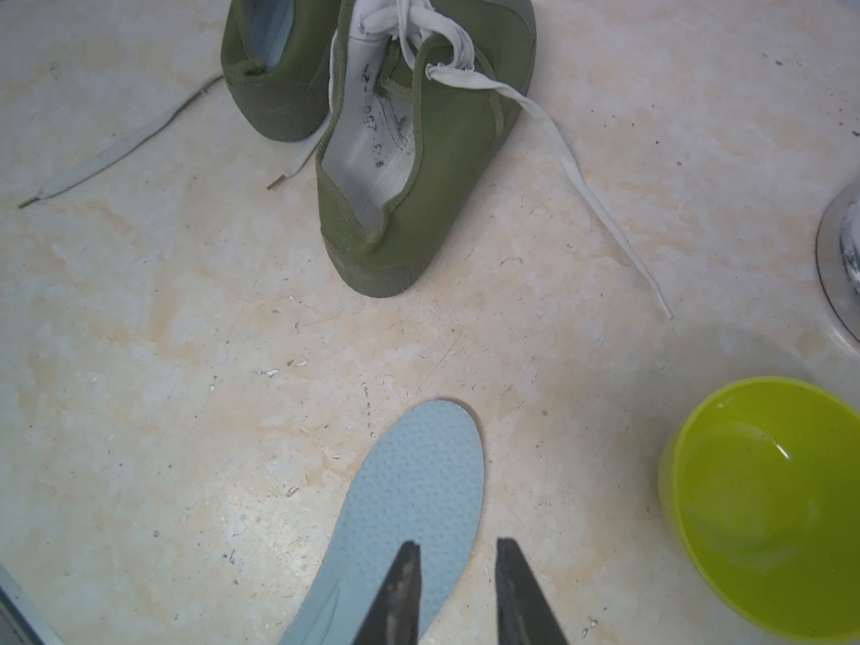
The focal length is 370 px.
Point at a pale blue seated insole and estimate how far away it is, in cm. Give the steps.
Location: (417, 487)
Edges: (341, 512), (464, 568)
Span in pixels = sqrt((464 - 341)**2 + (568 - 512)**2) = 135 px
Physical span ~ 8.0 cm
Distance from the camera = focal length * physical span / span in pixels = 370 * 8.0 / 135 = 21.9 cm
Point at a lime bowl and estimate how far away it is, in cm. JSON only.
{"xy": [783, 485], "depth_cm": 21.4}
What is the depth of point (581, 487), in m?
0.226
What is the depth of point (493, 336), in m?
0.252
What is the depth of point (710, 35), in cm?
30.4
